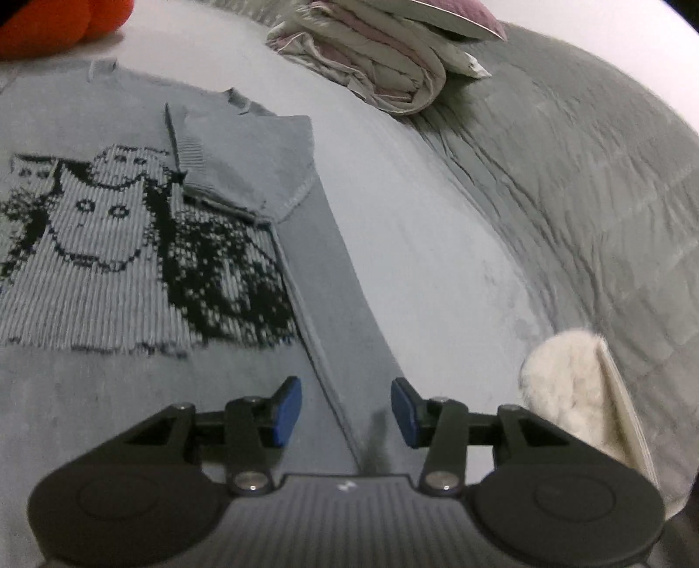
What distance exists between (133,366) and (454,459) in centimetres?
11.5

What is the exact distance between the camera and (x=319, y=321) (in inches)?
7.27

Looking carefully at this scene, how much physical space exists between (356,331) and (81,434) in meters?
0.156

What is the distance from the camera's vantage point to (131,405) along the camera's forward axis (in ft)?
0.325

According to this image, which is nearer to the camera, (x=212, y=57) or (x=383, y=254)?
(x=383, y=254)

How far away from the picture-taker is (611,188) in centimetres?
46.5

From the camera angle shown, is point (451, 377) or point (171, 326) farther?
point (451, 377)

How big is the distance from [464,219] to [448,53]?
582mm

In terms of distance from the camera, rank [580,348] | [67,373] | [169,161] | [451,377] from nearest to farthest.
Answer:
[67,373] → [169,161] → [451,377] → [580,348]

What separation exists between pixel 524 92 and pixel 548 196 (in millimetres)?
365

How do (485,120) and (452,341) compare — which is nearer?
(452,341)

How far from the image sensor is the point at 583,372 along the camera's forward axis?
0.284m

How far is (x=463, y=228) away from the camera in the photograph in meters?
0.464

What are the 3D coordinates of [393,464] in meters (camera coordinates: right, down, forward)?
(0.026, 0.084, 0.160)

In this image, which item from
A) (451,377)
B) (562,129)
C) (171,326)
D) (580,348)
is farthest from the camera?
(562,129)

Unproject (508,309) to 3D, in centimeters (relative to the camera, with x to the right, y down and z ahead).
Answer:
(21.3, 0.2, 39.1)

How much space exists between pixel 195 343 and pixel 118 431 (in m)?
0.052

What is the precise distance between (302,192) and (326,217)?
29mm

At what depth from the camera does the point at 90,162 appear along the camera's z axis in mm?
139

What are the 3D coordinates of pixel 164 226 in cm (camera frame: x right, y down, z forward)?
(-9.6, -4.3, 15.3)

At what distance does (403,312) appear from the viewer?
0.244 metres

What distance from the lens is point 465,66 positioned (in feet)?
2.343

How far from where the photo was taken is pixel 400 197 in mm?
389
